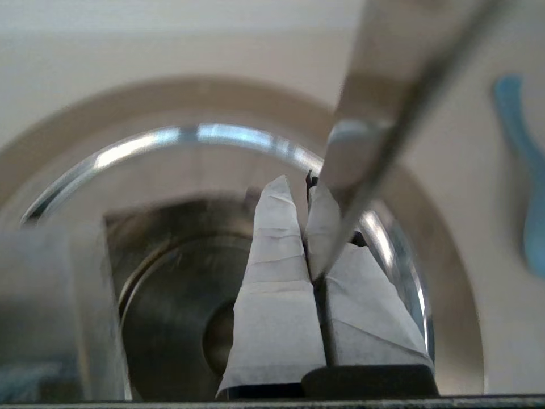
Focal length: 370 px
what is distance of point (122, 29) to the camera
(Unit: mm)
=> Estimated at 263 mm.
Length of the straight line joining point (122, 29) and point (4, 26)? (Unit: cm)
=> Around 7.7 cm.
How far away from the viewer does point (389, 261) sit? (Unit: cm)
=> Depth: 22.3 cm.
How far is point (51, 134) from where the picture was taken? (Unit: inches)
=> That's 9.1 in.
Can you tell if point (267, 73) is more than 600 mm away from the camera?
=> Nope.
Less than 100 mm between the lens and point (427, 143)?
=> Nope.
